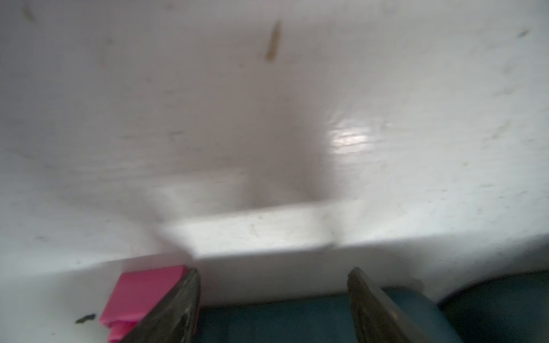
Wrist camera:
(1) Work out how far the spot at pixel column 173, row 321 is from the spot at pixel column 460, row 110. I need it in millimetres. No need to be exact.
Solution: 120mm
(2) From where the camera sits, does the spot at pixel column 173, row 209 lie nearer than the spot at pixel column 421, row 240? (yes/no)
Solution: yes
(3) What's the z-distance of the spot at pixel column 147, row 47 from the camera (millimetres)? No need to be exact.
Solution: 45mm
(4) Which is the closer of the two, the spot at pixel column 70, row 331 or the spot at pixel column 460, row 110?
Solution: the spot at pixel column 460, row 110
(5) Camera distance of the spot at pixel column 173, row 321 (millimetres)? No need to be exact.
Solution: 70mm
(6) Distance from the spot at pixel column 147, row 47 to the spot at pixel column 112, row 211 (millimetres)? No need to be exact.
Solution: 59mm
(7) Work out how far the spot at pixel column 112, row 211 is from the camera's viewpoint. I need it in millimetres. No need to be exact.
Solution: 73mm
